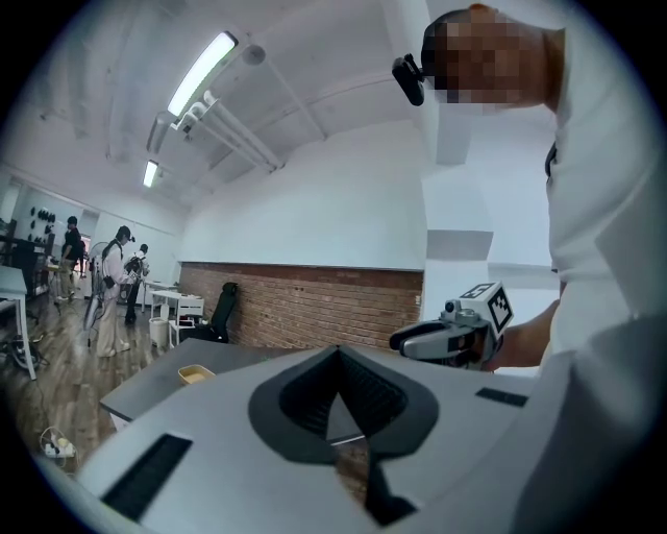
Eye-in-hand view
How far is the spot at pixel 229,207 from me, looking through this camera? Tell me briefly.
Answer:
Its depth is about 2.33 m.
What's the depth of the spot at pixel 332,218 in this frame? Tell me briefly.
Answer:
Estimated at 1.36 m.
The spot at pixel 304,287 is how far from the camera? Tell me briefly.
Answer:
The depth is 1.52 m.
